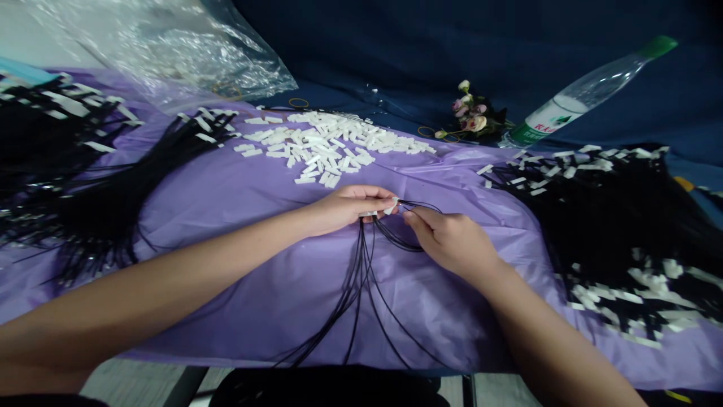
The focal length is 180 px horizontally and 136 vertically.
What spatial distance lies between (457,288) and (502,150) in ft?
1.23

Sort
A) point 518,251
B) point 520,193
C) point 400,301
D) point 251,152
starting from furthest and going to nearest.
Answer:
point 520,193, point 251,152, point 518,251, point 400,301

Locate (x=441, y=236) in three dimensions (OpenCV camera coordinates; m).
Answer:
(0.078, 0.050, 0.189)

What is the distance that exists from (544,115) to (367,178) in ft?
1.18

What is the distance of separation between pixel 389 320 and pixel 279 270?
0.474 ft

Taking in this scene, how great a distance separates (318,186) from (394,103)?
349 mm

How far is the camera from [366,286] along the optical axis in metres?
0.21

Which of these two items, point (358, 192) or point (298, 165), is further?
point (298, 165)

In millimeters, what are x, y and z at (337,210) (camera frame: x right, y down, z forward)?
(-34, 13, 199)

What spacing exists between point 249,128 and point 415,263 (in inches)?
15.98

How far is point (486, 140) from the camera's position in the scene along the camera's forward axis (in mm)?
408

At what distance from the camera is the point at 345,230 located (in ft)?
0.81

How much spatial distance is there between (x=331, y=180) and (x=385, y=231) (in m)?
0.14

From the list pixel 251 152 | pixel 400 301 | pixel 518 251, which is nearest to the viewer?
pixel 400 301

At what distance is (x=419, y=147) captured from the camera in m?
0.37

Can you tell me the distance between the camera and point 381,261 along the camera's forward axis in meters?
0.23

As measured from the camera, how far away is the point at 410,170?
319 mm

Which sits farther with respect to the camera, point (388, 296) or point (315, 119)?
point (315, 119)

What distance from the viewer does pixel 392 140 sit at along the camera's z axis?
0.36 meters

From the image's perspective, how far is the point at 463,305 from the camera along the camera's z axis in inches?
8.50

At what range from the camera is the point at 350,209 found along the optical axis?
20.1cm

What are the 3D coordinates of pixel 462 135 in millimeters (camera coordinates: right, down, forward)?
(220, -205, 413)

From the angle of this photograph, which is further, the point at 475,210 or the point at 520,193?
the point at 520,193
